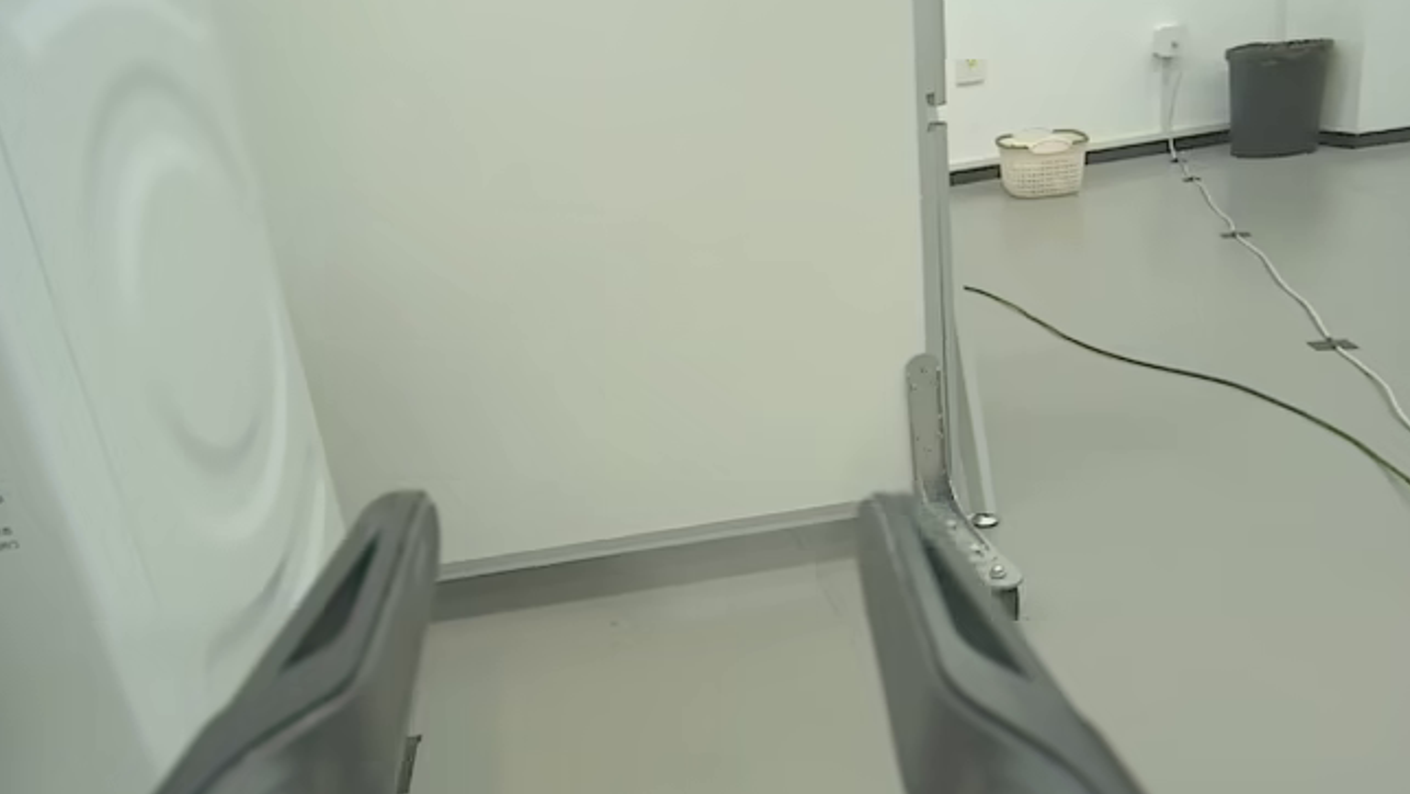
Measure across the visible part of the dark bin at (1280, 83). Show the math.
Real span ≈ 24.2 cm
Edges: (1279, 43), (1284, 155)
Span in the image = √((1284 - 1279)² + (155 - 43)²) = 112 px
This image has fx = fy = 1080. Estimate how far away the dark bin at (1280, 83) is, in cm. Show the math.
Depth = focal length × real span / span in the image = 1080 × 24.2 / 112 = 233.4 cm
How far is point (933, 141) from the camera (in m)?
0.946
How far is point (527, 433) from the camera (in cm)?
103.0
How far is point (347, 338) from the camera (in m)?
0.977
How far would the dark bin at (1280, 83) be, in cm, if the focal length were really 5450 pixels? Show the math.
Depth = focal length × real span / span in the image = 5450 × 24.2 / 112 = 1177.6 cm
